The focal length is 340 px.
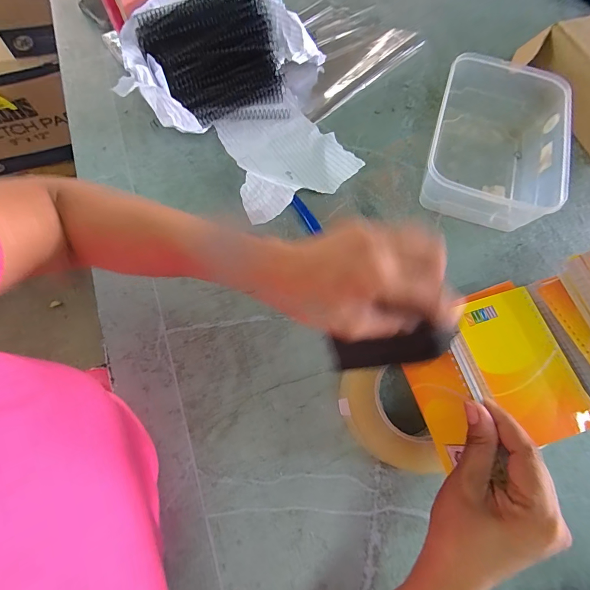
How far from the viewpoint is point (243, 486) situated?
0.33 metres

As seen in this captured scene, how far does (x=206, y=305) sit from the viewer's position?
393 mm

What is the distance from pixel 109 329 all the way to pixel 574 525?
0.51 m

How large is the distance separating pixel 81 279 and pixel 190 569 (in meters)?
1.13

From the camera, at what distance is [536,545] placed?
18.4 centimetres

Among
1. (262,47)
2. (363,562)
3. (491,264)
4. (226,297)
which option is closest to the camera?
(363,562)

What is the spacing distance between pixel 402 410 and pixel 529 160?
40.3 cm

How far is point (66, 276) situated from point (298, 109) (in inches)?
40.89

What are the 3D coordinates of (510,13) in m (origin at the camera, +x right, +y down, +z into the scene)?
(0.413, -0.540, 0.651)

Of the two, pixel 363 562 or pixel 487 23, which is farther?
pixel 487 23

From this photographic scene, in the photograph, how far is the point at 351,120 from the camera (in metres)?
0.51

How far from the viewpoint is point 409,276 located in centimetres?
20.1

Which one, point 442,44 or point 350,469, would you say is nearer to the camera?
point 350,469

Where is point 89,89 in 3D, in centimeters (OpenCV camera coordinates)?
(-30.6, -30.6, 50.7)

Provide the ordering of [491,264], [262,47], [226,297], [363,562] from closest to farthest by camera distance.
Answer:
1. [363,562]
2. [226,297]
3. [491,264]
4. [262,47]

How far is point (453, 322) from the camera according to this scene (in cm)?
22.4

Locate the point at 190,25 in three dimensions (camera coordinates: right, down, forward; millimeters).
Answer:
(-135, -350, 441)

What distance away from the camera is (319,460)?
0.34 metres

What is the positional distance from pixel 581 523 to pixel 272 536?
0.30 metres

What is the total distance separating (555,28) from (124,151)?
25.92 inches

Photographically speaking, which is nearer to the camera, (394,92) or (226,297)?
(226,297)

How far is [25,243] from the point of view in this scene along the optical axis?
23.7cm

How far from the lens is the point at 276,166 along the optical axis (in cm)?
46.6
